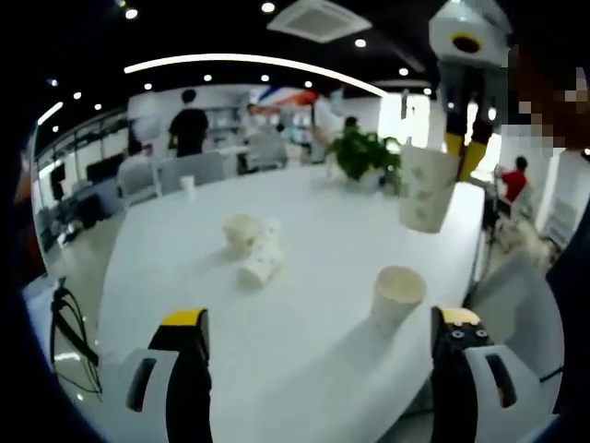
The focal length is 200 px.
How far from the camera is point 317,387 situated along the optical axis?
18.6cm

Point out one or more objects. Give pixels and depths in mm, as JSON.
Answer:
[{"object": "upright cup", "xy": [396, 295], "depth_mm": 220}]

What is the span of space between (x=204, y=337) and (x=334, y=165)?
91.4 cm

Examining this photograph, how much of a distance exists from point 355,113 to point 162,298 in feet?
21.201

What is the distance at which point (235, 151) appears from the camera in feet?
8.548

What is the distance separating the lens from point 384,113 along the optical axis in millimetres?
4761

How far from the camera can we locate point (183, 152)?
1855 mm

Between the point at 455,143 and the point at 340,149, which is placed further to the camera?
the point at 340,149

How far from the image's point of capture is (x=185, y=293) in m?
0.305

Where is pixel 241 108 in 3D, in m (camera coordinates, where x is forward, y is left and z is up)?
(4.220, 1.942, 3.091)

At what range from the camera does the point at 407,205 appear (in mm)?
186

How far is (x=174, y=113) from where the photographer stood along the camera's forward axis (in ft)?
10.098

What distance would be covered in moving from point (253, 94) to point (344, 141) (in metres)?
5.058

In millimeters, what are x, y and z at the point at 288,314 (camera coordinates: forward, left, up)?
(294, 44, -142)

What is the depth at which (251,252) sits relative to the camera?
0.349 metres

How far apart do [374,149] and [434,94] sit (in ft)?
16.855

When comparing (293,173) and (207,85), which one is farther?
(207,85)

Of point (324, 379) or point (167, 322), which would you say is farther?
point (324, 379)
